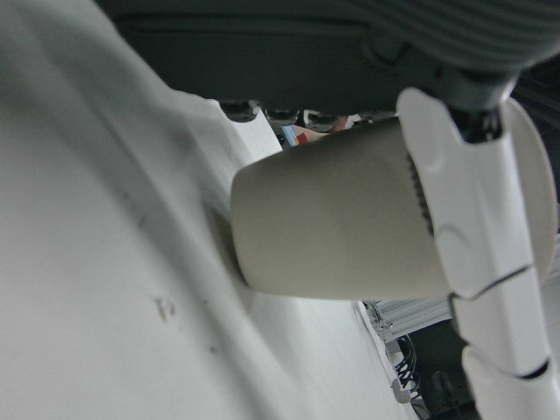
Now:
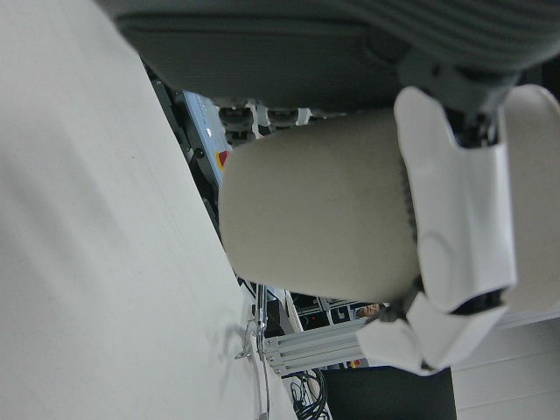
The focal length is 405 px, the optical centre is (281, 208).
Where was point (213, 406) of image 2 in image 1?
[376, 379]
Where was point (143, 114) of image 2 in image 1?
hidden
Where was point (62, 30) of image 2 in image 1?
hidden
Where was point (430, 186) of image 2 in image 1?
moved
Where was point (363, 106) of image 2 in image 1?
on the gripper
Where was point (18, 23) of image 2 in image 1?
hidden
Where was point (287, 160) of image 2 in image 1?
moved
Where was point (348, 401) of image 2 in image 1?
[425, 355]
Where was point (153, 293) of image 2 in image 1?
hidden
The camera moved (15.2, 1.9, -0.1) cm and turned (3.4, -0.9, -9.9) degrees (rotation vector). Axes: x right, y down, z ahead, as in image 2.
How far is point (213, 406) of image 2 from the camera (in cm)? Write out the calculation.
Match in image 1: (376, 379)
Lens distortion: small
Without the rotation = (376, 379) rotated by (-3.4, 0.9, 9.9) degrees = (352, 424)
Disparity in x = 352 − 213 = 139 px
Pixels from centre = 352 − 281 = 71 px
Depth = (focal length × move right − pixels from centre × move ahead) / disparity = (405 × 15.2 − 71 × (-0.1)) / 139 = (6156 − (-7.1)) / 139 = 6163.1 / 139 = 44.3 cm
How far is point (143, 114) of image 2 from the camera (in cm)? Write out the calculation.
Match in image 1: hidden, so can't triangulate
Estimated depth ≈ 46.1 cm
